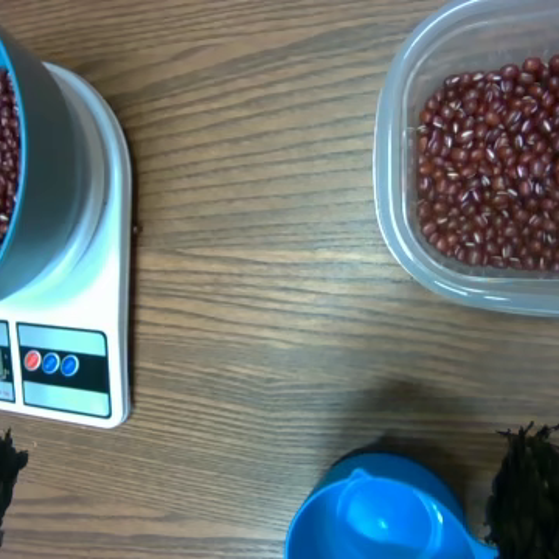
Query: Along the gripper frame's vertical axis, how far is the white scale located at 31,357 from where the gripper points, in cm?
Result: Move the gripper 10.7 cm down.
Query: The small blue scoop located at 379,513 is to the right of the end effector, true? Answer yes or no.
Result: Yes.
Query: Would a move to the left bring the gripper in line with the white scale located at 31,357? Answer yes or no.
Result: Yes.
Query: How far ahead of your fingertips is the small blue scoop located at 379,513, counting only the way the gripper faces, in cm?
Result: About 11.8 cm, forward only.
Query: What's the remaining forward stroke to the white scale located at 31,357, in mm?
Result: The white scale located at 31,357: 195 mm.
